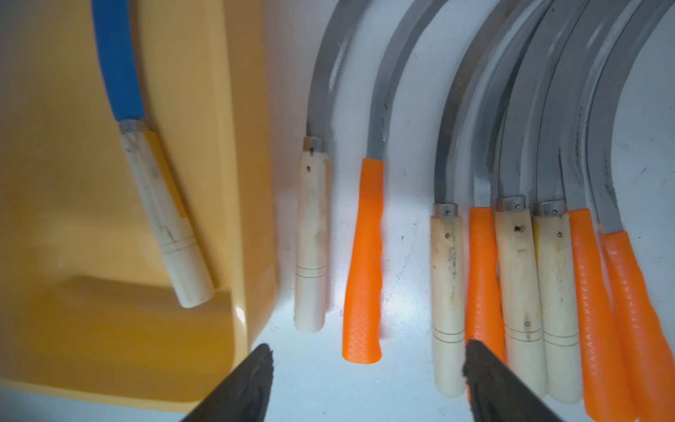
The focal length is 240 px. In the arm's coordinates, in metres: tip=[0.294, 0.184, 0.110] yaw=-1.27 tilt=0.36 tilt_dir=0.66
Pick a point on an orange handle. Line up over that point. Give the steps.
Orange handle: pixel (366, 256)
Where the gripper would land: (364, 276)
Error right in the image ≈ 0.000 m
Error up in the image ≈ 0.014 m
Image right, in the arm's axes = (cos(yaw), sin(yaw)) = (cos(-1.27), sin(-1.27)) = (0.296, -0.955)
Image up, in the arm's axes = (-sin(yaw), cos(yaw)) = (0.955, 0.296)
Move = error right · image right + error up · image up = 0.000 · (0.296, -0.955) + 0.014 · (0.955, 0.296) = (0.013, 0.004) m
New position = tip + move = (0.294, 0.184) + (0.013, 0.004) = (0.307, 0.188) m
Distance to move = √(0.013² + 0.004²) = 0.014 m
Lined up before the move (within 0.02 m)? 0.014 < 0.02, so yes
